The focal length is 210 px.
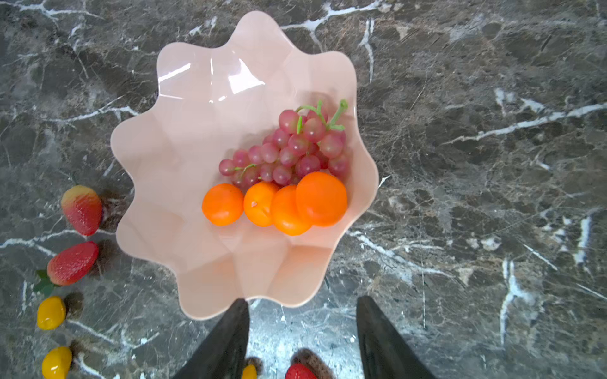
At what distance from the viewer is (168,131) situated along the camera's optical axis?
235 mm

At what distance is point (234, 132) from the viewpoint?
25.1 centimetres

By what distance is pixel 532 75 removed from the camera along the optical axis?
0.206 meters

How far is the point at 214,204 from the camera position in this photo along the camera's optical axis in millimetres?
215

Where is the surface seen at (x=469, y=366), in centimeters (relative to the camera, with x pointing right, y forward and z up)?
(15.2, 19.4, -15.4)

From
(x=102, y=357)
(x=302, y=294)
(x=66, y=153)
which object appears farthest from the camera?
(x=66, y=153)

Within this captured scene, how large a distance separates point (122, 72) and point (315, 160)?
0.330 metres

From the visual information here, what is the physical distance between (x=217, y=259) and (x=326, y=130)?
0.160 meters

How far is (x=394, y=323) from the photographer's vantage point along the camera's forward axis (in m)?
0.209

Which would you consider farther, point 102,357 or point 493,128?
point 102,357

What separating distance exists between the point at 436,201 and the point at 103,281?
41.6 centimetres

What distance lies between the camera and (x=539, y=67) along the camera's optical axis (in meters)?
0.206

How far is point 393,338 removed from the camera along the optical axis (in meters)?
0.068

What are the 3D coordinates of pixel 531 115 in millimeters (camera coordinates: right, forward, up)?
(219, 204, 64)

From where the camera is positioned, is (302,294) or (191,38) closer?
(302,294)

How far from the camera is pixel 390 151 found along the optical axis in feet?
0.740

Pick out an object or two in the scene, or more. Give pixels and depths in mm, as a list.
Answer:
- glossy pink scalloped fruit bowl (197,157): 250 mm

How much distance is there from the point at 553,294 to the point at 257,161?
11.47 inches
